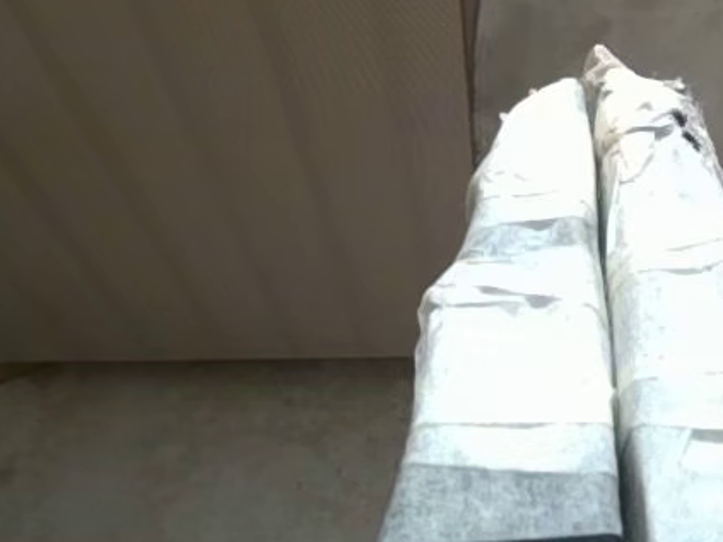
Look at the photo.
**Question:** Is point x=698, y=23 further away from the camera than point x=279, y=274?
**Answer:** No.

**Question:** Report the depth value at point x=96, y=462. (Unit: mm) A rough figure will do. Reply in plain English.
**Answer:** The z-distance from the camera to point x=96, y=462 is 750 mm.

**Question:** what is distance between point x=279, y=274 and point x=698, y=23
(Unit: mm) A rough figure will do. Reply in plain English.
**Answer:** Between point x=279, y=274 and point x=698, y=23, the distance is 284 mm.

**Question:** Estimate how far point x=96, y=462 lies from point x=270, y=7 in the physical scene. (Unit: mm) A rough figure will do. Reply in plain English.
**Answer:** From point x=270, y=7 to point x=96, y=462 it is 438 mm.

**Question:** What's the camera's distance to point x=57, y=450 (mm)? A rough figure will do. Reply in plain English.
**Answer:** From where the picture was taken, point x=57, y=450 is about 758 mm away.

